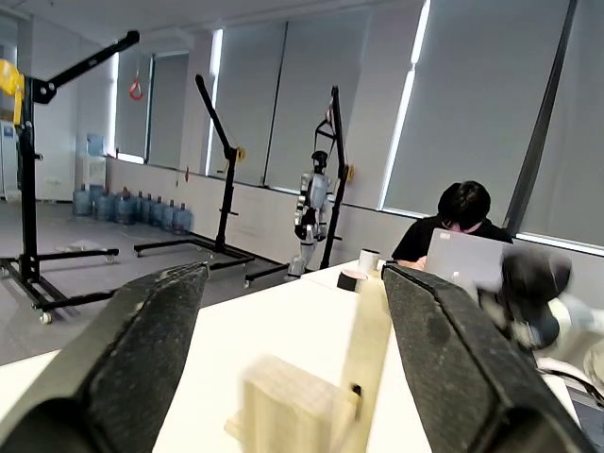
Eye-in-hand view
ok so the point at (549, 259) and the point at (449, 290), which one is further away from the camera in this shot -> the point at (549, 259)
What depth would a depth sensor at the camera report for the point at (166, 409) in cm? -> 7.1 cm
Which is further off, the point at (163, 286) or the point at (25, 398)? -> the point at (163, 286)
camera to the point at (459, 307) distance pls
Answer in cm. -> 6.7 cm
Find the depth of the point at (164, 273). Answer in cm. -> 8.1 cm
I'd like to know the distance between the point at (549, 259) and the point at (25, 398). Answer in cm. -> 35.1 cm
